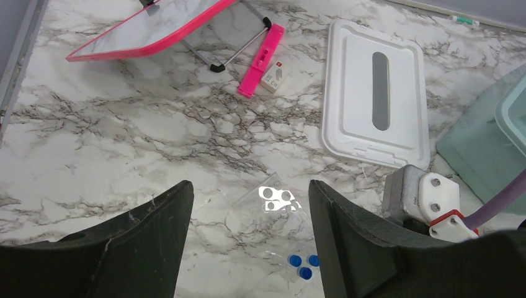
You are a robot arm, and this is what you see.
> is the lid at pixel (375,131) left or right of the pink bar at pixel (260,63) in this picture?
right
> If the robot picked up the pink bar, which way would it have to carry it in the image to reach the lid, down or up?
down
